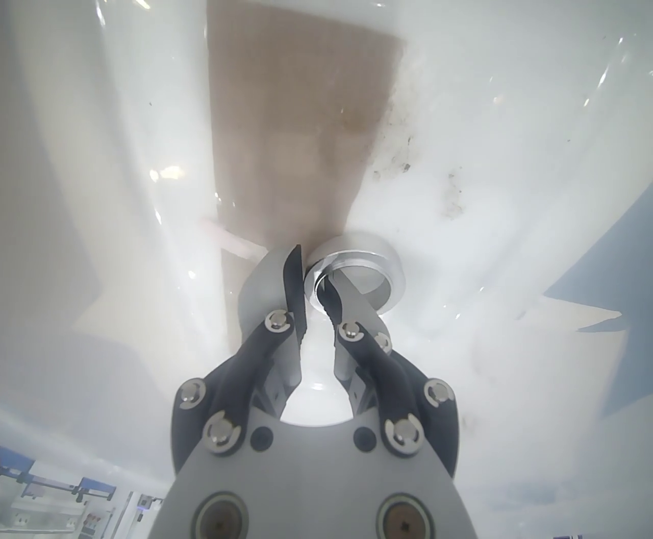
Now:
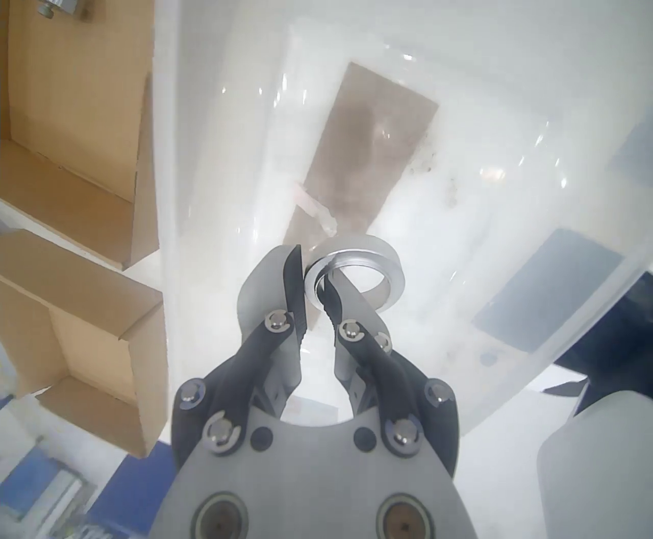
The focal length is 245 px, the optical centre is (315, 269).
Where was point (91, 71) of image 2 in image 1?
out of view
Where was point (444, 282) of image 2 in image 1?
[453, 309]
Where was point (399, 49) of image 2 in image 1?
out of view
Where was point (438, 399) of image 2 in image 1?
on the gripper
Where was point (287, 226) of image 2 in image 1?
[223, 271]
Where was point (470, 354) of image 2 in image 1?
[496, 375]
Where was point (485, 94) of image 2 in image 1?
[496, 5]
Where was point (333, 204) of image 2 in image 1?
[271, 238]
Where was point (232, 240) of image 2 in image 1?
[168, 292]
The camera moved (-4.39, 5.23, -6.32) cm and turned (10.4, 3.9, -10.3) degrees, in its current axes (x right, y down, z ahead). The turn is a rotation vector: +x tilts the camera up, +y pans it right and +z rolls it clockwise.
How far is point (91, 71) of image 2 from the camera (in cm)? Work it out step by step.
Match in image 1: out of view, so can't triangulate
Estimated depth ≈ 16.8 cm
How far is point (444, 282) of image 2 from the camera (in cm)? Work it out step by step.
Match in image 1: (453, 309)
Lens distortion: small
With the camera's turn undone = (453, 309) rotated by (-10.4, -3.9, 10.3) degrees = (425, 378)
Shift in y = 378 - 282 = 96 px
Pixels from centre = 378 - 269 = 109 px
Depth = (focal length · move down - pixels from centre · move ahead) / shift = (245 · 5.23 - 109 · (-6.32)) / 96 = (1281.35 - (-688.88)) / 96 = 1970.23 / 96 = 20.5 cm
